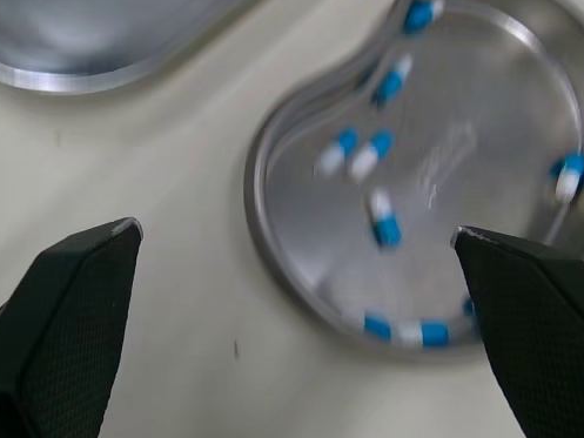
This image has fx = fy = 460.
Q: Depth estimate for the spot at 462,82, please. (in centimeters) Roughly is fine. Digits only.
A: 22
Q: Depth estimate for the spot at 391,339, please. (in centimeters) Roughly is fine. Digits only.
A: 16
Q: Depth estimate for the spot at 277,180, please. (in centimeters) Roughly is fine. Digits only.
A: 17
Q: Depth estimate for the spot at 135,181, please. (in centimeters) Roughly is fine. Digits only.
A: 16
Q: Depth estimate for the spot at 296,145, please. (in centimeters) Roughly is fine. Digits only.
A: 18
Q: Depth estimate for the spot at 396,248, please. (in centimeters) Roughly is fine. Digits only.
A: 18
